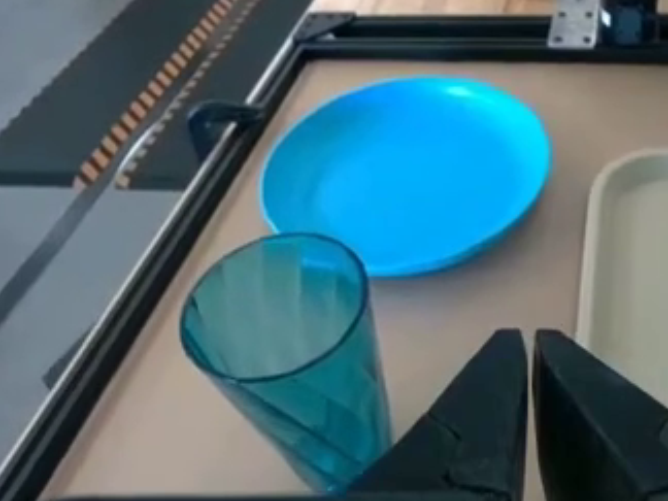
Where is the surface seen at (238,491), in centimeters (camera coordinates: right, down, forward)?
(-6.1, 16.1, 46.7)

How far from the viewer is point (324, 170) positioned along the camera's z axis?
66.1cm

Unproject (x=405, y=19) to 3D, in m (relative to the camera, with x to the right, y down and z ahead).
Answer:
(0.089, -0.287, 0.827)

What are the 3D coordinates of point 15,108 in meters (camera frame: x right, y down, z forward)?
(-1.242, -0.569, 2.943)

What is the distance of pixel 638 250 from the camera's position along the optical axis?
506mm

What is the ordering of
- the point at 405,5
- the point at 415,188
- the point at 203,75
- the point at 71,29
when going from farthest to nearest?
the point at 71,29 → the point at 203,75 → the point at 405,5 → the point at 415,188

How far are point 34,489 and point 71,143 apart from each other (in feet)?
7.746

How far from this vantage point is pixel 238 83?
2722mm

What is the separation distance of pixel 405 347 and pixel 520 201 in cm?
16.0

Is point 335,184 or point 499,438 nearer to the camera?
point 499,438

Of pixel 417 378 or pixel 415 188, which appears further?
pixel 415 188

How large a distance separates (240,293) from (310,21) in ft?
1.951

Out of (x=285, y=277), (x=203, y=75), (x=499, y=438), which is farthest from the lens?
(x=203, y=75)

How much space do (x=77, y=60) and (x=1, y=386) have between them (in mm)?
1708

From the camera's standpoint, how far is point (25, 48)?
3309 mm

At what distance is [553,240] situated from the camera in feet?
1.769

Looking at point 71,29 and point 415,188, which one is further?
point 71,29

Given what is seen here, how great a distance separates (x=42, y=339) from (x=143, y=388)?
1586 mm

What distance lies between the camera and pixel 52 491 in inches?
19.87

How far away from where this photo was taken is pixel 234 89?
269.2 cm

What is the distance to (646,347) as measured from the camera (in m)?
0.445

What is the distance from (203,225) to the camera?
65.5 centimetres

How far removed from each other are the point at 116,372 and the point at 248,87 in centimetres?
224.7
